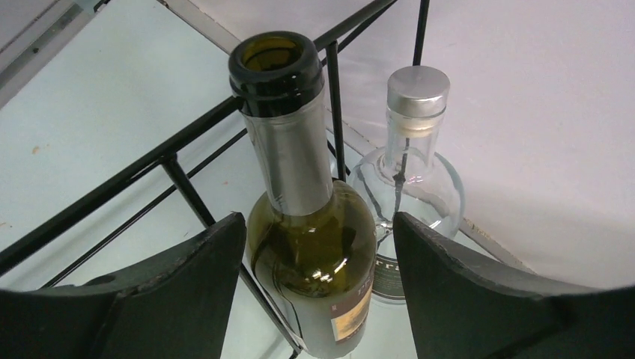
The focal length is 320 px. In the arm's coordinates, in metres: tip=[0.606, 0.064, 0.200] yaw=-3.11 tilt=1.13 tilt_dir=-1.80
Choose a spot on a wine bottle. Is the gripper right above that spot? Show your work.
Wine bottle: at (311, 253)
Spot straight below the gripper: (314, 218)
Gap right in the image ≈ 0.001 m
Gap up in the image ≈ -0.017 m
Image right, in the arm's axes = (cos(yaw), sin(yaw)) = (cos(-3.11), sin(-3.11)) = (-1.000, -0.032)
Image up, in the arm's axes = (-sin(yaw), cos(yaw)) = (0.032, -1.000)
Move = gap right × image right + gap up × image up = 0.001 × (-1.000, -0.032) + (-0.017) × (0.032, -1.000) = (-0.002, 0.017) m
Goal = tip + move = (0.606, 0.064) + (-0.002, 0.017) = (0.604, 0.081) m
Distance to move = √((-0.002)² + 0.017²) = 0.017 m
Lined up (within 0.02 m)? 0.017 < 0.02, so yes
